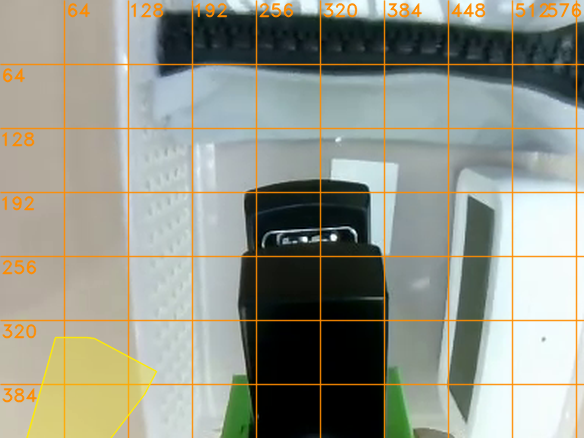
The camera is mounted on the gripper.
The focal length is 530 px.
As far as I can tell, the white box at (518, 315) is 8.6 inches from the camera.
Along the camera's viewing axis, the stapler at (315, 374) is 3.9 inches out.
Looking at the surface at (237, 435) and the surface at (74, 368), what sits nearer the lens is the surface at (237, 435).
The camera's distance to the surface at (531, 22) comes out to 8.4 inches.
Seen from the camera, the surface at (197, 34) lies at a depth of 7.2 inches.
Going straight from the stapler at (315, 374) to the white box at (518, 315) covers 6.0 inches.
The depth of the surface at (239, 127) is 9.1 inches.
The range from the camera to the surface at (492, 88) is 6.9 inches.
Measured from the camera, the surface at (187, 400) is 11.2 inches away.
